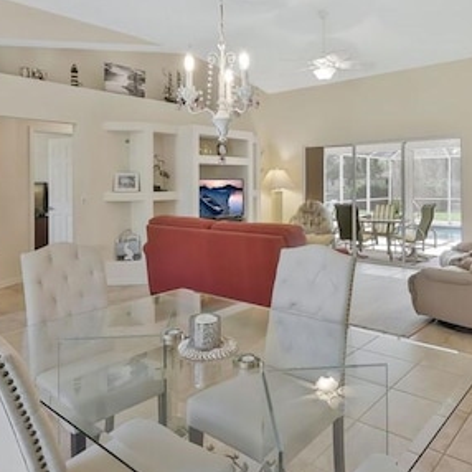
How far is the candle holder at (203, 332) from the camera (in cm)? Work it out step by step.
Edge pixels: (205, 312), (205, 351)
Physical span ≈ 18.4 cm
Span in pixels = 351 - 312 = 39 px
Focal length ≈ 440 px
Depth = focal length * physical span / span in pixels = 440 * 18.4 / 39 = 207.6 cm
